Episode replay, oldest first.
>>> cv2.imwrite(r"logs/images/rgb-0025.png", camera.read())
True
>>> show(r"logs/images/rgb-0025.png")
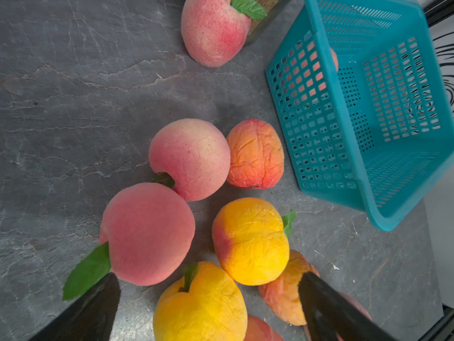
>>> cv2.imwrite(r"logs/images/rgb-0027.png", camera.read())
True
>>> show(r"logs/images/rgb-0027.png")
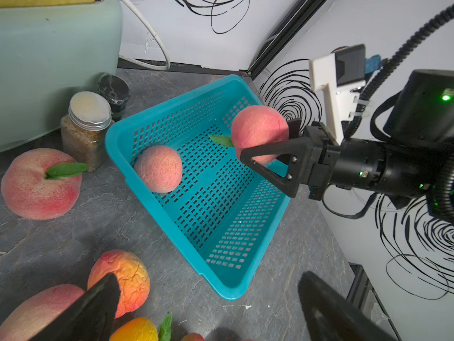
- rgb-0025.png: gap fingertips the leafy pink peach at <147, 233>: 5.1 centimetres
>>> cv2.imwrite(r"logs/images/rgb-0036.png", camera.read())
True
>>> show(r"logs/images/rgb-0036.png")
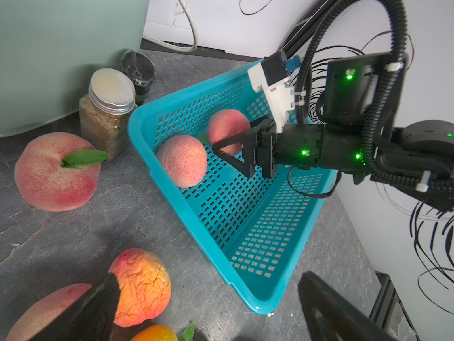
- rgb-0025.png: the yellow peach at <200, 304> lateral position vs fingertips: Left 0.6 centimetres
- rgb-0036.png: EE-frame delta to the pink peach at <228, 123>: Right 3.1 centimetres, then up 1.8 centimetres, then forward 23.1 centimetres
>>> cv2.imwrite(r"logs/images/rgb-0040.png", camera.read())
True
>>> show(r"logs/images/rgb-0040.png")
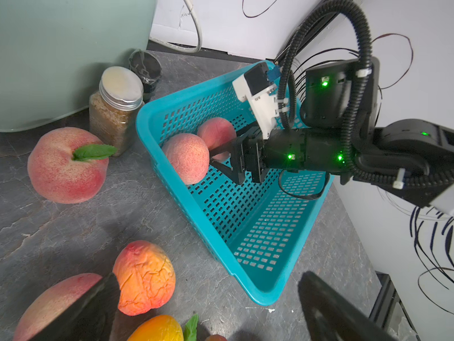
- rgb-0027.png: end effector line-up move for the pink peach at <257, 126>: Right 5.9 centimetres, then up 3.1 centimetres
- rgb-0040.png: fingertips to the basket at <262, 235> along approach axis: 17.8 centimetres
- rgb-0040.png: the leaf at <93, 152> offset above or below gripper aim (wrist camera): Up 1.2 centimetres
